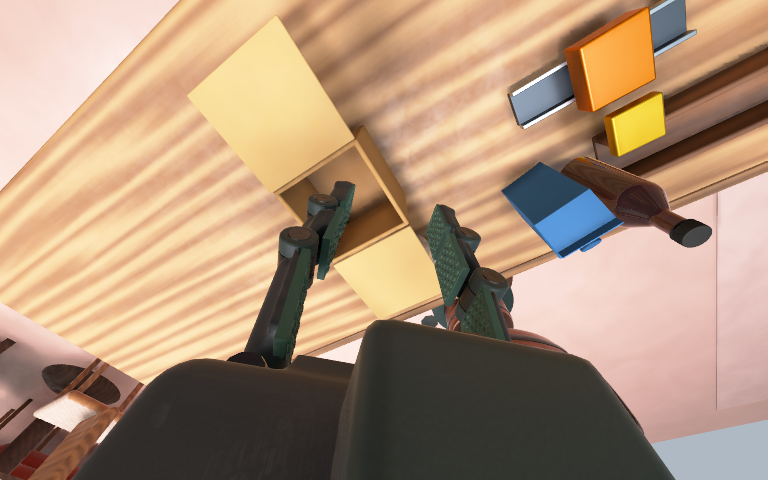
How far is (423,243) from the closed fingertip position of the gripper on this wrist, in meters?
0.429

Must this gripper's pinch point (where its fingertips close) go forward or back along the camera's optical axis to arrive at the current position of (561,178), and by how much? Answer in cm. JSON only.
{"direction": "forward", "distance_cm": 28.7}

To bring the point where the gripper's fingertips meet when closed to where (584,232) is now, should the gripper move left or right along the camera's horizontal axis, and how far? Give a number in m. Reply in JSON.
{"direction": "right", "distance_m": 0.294}

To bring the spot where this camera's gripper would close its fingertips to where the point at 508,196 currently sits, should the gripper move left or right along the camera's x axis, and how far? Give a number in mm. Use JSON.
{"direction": "right", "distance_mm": 238}

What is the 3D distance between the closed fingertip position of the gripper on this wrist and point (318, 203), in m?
0.050

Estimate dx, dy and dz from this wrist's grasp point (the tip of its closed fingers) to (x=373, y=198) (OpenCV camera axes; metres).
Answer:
(-0.027, -0.077, 0.400)

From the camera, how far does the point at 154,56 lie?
0.458m

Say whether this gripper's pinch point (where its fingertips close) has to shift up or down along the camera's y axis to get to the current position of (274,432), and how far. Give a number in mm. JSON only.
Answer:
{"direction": "down", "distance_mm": 38}

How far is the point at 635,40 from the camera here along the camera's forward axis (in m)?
0.379

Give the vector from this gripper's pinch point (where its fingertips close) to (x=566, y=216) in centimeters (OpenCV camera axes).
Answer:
(27.3, -2.5, 24.3)

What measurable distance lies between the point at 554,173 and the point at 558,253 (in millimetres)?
152

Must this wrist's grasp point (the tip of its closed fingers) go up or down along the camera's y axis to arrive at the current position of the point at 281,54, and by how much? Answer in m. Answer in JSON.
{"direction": "up", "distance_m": 0.215}

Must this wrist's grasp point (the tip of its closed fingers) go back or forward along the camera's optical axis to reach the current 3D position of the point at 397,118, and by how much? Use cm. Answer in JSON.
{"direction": "forward", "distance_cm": 32.8}

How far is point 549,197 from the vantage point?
45.0 cm

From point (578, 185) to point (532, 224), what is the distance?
0.281ft

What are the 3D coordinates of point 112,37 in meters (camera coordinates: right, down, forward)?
(-1.079, -0.805, 1.084)

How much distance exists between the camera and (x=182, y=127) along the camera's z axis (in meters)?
0.515

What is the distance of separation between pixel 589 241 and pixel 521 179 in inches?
7.49

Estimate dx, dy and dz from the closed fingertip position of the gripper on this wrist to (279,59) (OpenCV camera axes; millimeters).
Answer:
(-133, -211, 163)

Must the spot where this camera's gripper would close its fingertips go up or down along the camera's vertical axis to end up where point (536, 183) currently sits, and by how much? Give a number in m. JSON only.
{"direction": "up", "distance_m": 0.092}
